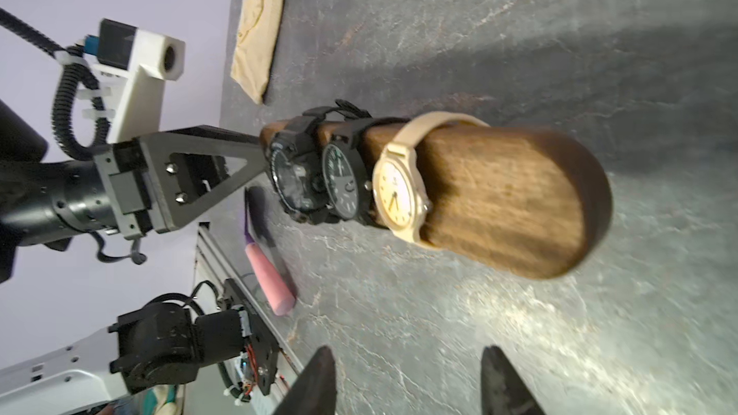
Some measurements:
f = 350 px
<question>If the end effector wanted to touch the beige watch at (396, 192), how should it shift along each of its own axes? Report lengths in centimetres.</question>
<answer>0.4 left, then 1.5 up, then 6.5 forward</answer>
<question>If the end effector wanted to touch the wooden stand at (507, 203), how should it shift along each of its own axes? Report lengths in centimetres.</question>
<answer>3.5 right, then 2.5 up, then 4.1 forward</answer>
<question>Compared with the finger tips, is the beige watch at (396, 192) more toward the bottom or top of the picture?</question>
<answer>top</answer>
